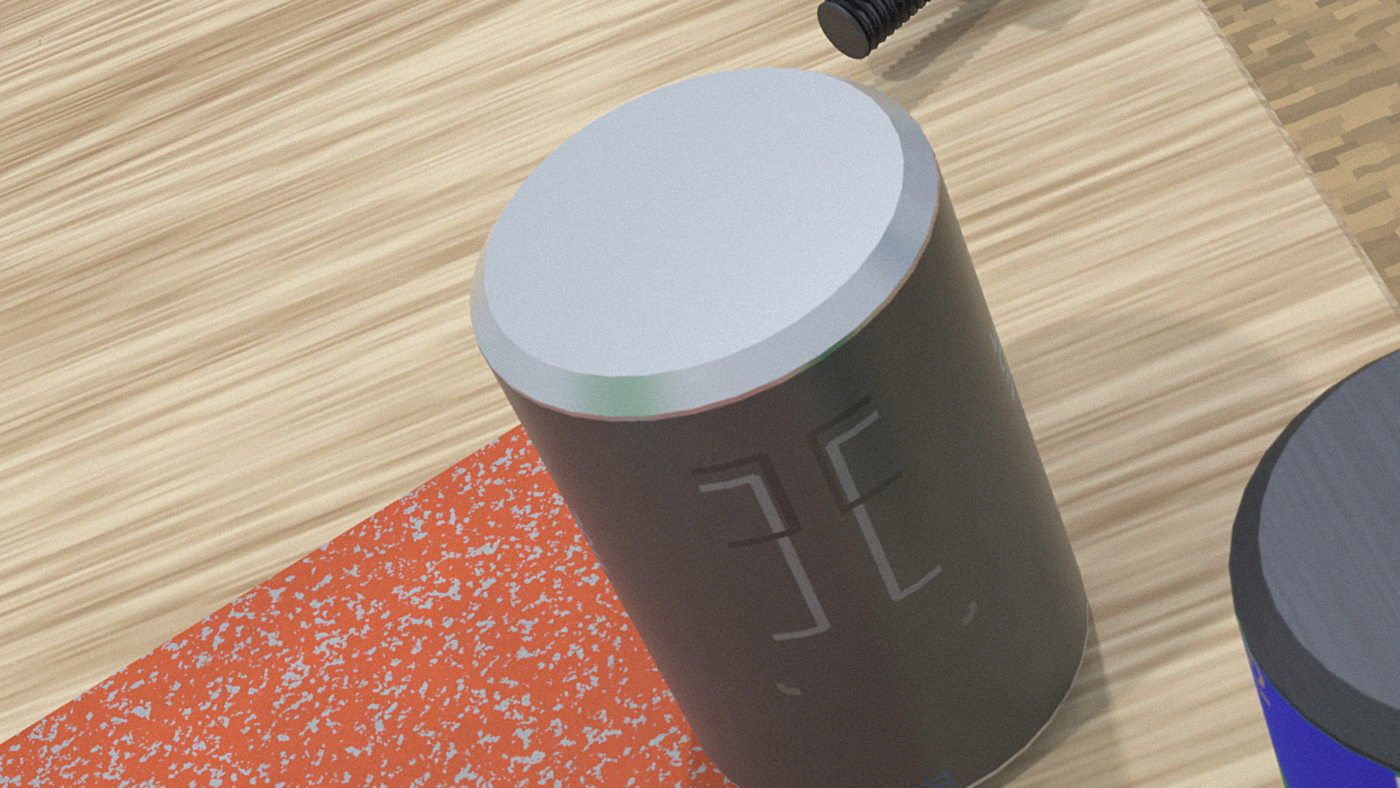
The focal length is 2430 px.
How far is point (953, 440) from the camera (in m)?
0.363
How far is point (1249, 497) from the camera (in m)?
0.277
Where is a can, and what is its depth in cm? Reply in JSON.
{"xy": [789, 430], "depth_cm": 34.3}
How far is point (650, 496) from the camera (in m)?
0.354
